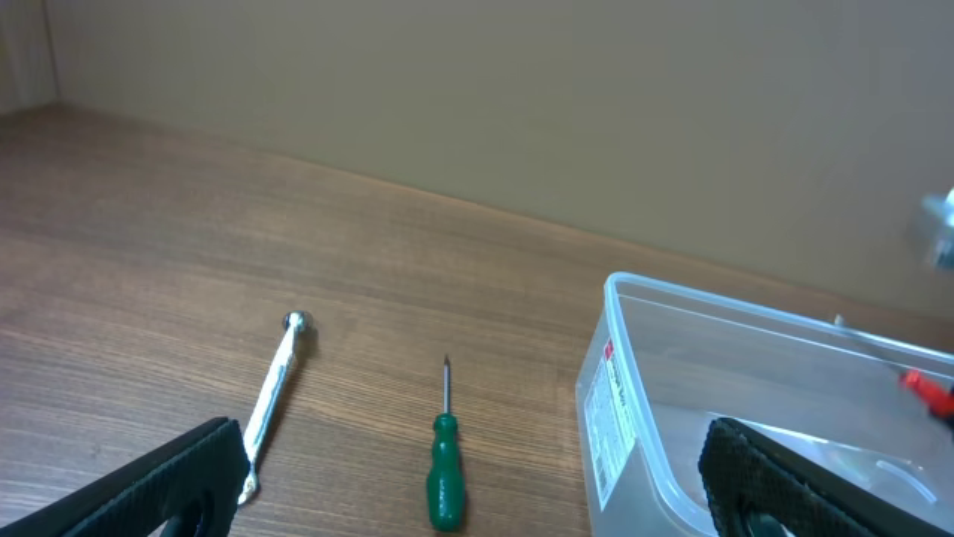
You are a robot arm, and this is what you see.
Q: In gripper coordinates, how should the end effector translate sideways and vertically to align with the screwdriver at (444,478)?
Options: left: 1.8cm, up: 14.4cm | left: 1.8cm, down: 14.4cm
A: left: 1.8cm, down: 14.4cm
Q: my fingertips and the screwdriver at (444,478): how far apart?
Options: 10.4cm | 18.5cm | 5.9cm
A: 18.5cm
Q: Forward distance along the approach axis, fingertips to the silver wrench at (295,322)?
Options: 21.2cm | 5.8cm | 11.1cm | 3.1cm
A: 21.2cm
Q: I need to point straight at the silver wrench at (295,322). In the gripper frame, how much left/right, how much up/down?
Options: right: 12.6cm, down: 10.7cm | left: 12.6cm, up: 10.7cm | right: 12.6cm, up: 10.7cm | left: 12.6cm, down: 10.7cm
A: left: 12.6cm, down: 10.7cm
